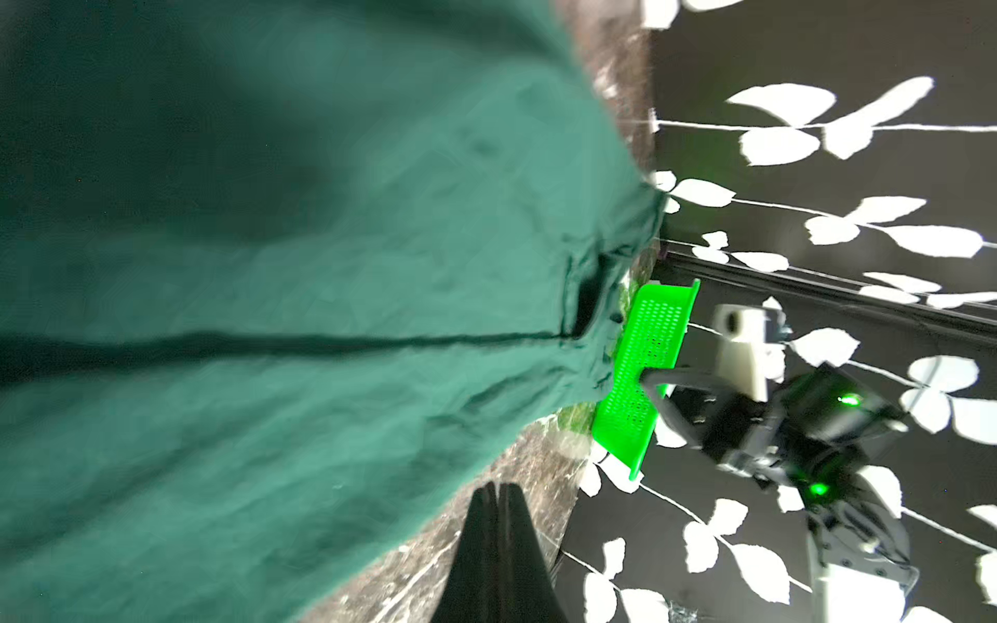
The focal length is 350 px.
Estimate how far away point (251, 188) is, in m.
0.094
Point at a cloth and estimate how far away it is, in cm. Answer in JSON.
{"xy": [244, 273], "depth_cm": 9.9}
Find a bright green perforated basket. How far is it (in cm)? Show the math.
Pixel: (652, 336)
Endpoints: (613, 455), (668, 285)
Size in the image = √((668 - 613)² + (455 - 285)²) = 179 px
Real size ≈ 31.6 cm
Distance from the camera = focal length · real size / size in the image = 350 · 31.6 / 179 = 61.8 cm
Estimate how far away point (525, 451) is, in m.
0.364
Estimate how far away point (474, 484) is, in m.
0.274
